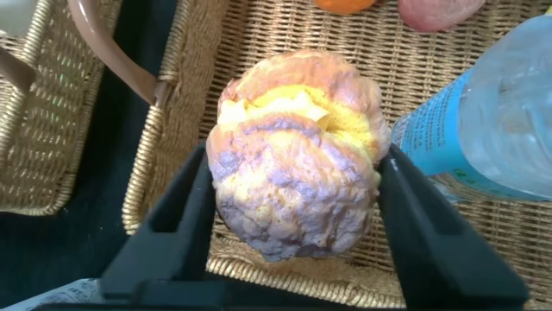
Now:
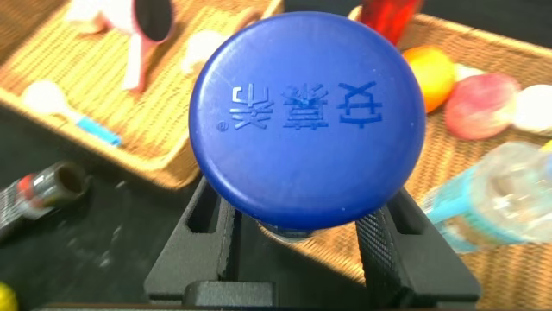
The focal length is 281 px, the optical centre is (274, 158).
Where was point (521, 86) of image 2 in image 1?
out of view
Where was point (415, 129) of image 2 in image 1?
moved
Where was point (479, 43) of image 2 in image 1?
out of view
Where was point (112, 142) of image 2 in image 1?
out of view
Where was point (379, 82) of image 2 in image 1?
moved
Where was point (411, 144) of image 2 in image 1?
moved
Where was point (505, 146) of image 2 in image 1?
[522, 30]
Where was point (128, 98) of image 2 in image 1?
out of view
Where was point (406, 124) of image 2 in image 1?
moved
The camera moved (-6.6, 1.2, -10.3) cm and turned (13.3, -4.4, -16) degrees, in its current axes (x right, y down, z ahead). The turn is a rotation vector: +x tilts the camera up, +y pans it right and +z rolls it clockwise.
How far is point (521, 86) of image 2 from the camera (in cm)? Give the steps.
Match in image 1: out of view, so can't triangulate
Depth ≈ 34.4 cm
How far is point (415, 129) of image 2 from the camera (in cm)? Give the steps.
Match in image 1: it moved, so can't triangulate
Depth ≈ 6.6 cm
